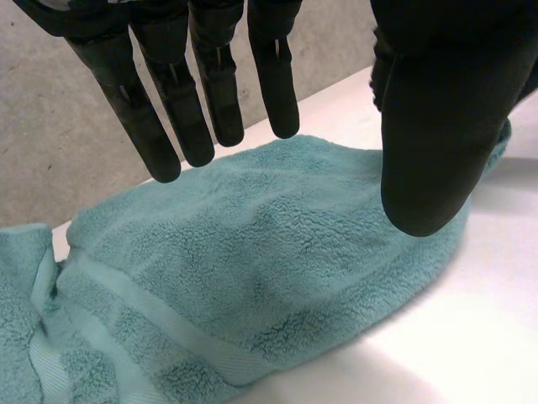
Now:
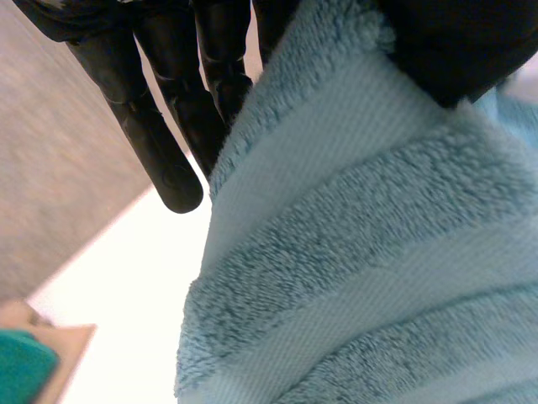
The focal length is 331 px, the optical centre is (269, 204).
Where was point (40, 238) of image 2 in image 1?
[39, 192]
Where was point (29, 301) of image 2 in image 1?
hidden
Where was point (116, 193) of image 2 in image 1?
[127, 167]
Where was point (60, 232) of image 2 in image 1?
[60, 192]
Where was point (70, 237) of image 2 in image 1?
[69, 199]
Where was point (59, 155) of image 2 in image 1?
[81, 114]
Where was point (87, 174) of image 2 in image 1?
[104, 141]
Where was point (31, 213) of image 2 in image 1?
[38, 164]
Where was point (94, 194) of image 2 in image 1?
[105, 162]
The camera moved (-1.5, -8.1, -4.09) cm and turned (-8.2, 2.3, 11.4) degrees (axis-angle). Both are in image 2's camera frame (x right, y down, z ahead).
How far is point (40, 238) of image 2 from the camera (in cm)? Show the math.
In image 1: (39, 192)
Lens distortion: small
Corrected for the turn = (39, 192) rotated by (8.2, -2.3, -11.4) degrees = (15, 192)
Shift in y = 192 - 238 = -46 px
Pixels from centre = 192 - 204 = -12 px
Depth = (focal length · move down - pixels from centre · move ahead) / shift = (331 · (-8.1) - (-12) · (-4.09)) / (-46) = (-2681.1 - 49.08) / (-46) = -2730.18 / (-46) = 59.4 cm
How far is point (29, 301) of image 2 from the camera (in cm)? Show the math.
In image 1: hidden, so can't triangulate
Depth ≈ 59.7 cm
